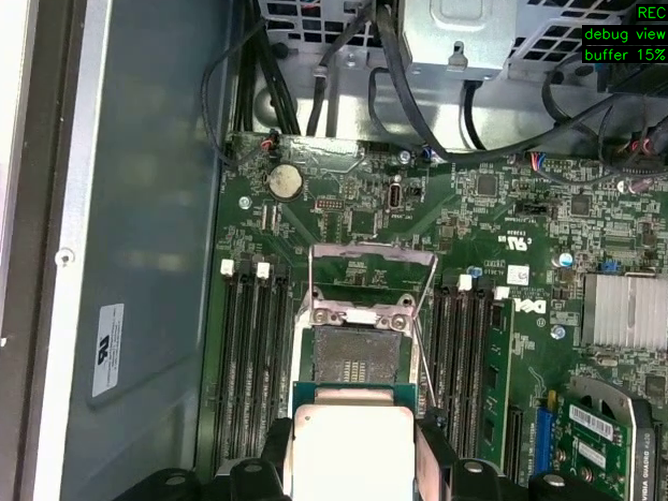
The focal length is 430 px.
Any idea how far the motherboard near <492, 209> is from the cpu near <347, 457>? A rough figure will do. Approximately 176 millimeters.
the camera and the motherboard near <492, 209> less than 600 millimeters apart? Yes.
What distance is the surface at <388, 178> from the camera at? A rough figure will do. Approximately 262 millimeters.
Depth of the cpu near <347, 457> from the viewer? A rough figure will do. Approximately 149 millimeters.
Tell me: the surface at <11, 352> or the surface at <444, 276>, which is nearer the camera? The surface at <11, 352>.
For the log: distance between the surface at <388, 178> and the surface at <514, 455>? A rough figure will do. Approximately 183 millimeters.
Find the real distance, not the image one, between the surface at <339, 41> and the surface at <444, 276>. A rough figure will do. Approximately 156 millimeters.
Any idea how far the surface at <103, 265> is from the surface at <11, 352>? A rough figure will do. Approximately 39 millimeters.
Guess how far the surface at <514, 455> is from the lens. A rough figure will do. Approximately 250 millimeters.
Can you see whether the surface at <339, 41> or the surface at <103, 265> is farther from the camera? The surface at <339, 41>.
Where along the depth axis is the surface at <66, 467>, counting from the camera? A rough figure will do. Approximately 124 millimeters.
